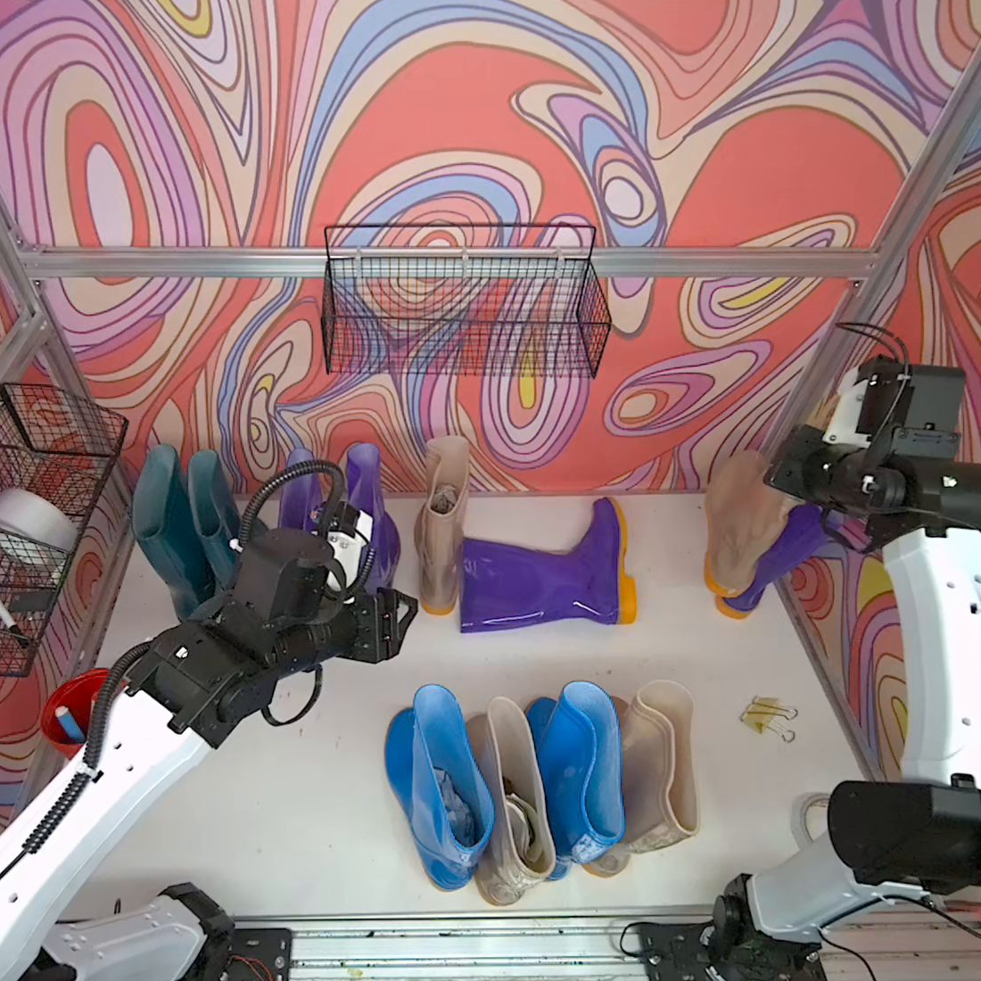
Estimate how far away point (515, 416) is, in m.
1.141
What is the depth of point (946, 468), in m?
0.478
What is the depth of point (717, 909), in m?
0.697
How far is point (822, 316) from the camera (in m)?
0.995
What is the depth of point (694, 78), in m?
0.774
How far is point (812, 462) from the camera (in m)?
0.637
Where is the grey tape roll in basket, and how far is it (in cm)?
(29, 514), 74.9 cm
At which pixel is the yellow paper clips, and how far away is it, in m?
(763, 714), 0.931 m
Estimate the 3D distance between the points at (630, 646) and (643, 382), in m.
0.438
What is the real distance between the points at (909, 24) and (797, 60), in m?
0.115
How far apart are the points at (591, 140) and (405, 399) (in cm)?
45.5
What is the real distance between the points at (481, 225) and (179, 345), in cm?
49.3
